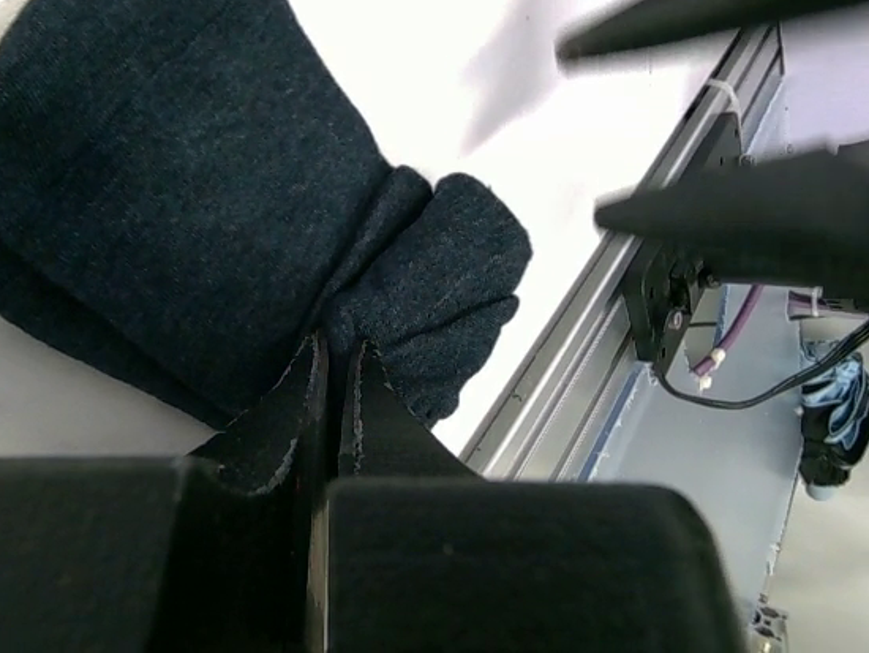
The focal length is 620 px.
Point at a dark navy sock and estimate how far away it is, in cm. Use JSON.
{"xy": [176, 201], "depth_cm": 12.4}
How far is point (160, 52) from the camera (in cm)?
11.8
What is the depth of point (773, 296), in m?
0.58
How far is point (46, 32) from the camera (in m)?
0.10
